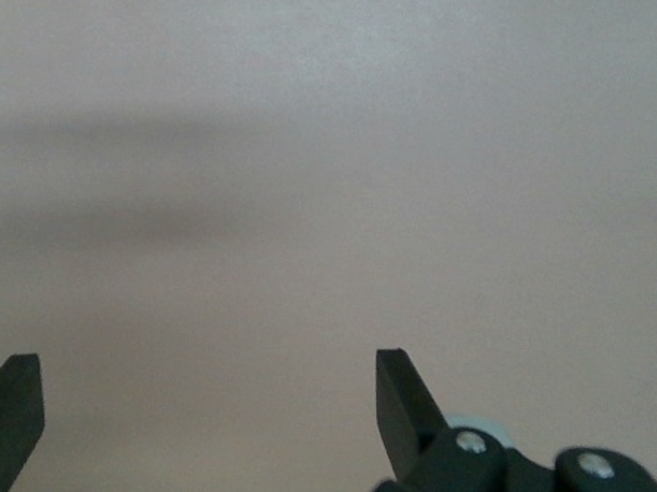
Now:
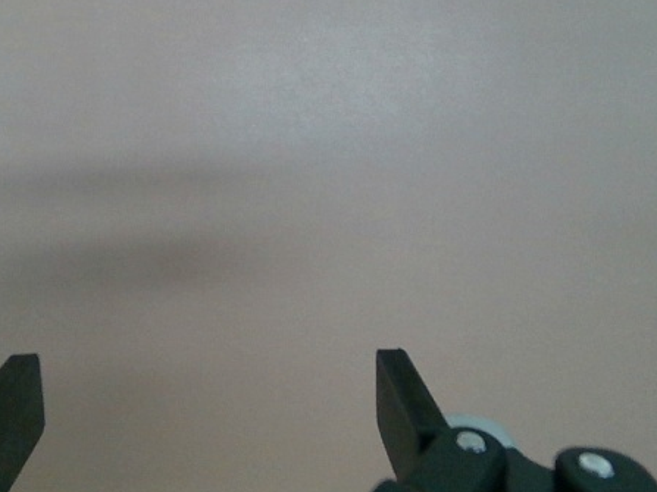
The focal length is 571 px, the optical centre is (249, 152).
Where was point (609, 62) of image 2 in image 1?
[619, 11]
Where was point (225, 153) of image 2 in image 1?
[216, 93]
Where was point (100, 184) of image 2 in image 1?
[86, 122]
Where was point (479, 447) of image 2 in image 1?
on the gripper
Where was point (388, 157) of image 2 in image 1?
[385, 103]
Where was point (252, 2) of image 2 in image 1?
out of view
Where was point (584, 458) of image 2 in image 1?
on the gripper
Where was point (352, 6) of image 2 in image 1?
out of view
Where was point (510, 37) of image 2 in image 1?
out of view
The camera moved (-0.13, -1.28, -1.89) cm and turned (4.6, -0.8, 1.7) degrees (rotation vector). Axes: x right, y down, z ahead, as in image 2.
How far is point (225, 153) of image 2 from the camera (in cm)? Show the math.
Match in image 1: (216, 93)
Lens distortion: small
With the camera's turn undone = (216, 93) rotated by (-4.6, 0.8, -1.7) degrees = (223, 140)
Parallax in y = 140 − 153 = -13 px
Pixels from centre = 140 − 152 = -12 px
Depth = (focal length × move down − pixels from centre × move ahead) / parallax = (571 × (-1.28) − (-12) × (-1.89)) / (-13) = (-730.88 − 22.68) / (-13) = -753.56 / (-13) = 58.0 cm
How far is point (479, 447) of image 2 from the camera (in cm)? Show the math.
Match in image 1: it moves with the camera, so can't triangulate
Depth ≈ 10.2 cm
